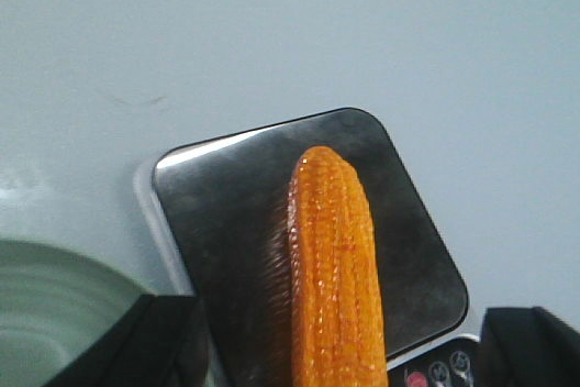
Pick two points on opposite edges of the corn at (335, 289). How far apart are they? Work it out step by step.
Actual size ≈ 3.8 cm
Opposite edges: (292, 291), (377, 288)
Size in the image = √((377 − 292)² + (291 − 288)²) = 85 px
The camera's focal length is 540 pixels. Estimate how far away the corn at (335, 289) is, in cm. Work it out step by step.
Distance from the camera = focal length × actual size ÷ size in the image = 540 × 3.8 ÷ 85 = 24.1 cm
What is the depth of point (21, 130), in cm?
29.6
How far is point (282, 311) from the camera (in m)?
0.261
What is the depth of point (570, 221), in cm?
38.8
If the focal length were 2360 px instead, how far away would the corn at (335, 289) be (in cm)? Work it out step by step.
Distance from the camera = focal length × actual size ÷ size in the image = 2360 × 3.8 ÷ 85 = 105.5 cm
